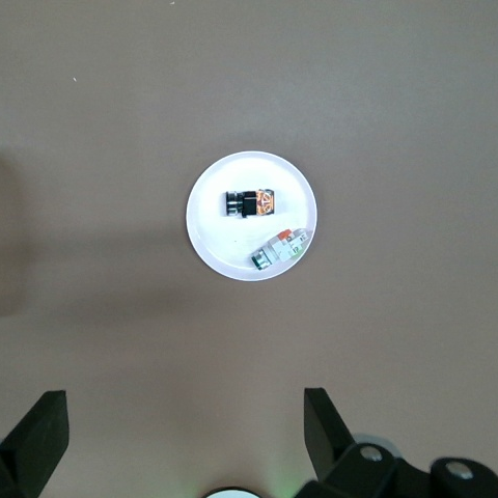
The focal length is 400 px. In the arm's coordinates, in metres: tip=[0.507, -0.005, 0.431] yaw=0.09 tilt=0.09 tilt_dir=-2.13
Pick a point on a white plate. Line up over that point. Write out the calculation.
White plate: at (224, 239)
Going straight down, the gripper lands at: (218, 234)
Gap right in the picture ≈ 0.008 m
Gap up in the picture ≈ -0.007 m
Picture right, in the arm's axes = (cos(yaw), sin(yaw)) = (cos(0.09), sin(0.09)) = (0.996, 0.090)
Picture up, in the arm's axes = (-sin(yaw), cos(yaw)) = (-0.090, 0.996)
Move = gap right · picture right + gap up · picture up = 0.008 · (0.996, 0.090) + (-0.007) · (-0.090, 0.996) = (0.009, -0.006) m
Target = tip + move = (0.507, -0.005) + (0.009, -0.006) = (0.516, -0.011) m
Length of the move = √(0.009² + (-0.006)²) = 0.011 m
Already lined up (within 0.02 m)? 0.011 < 0.02, so yes
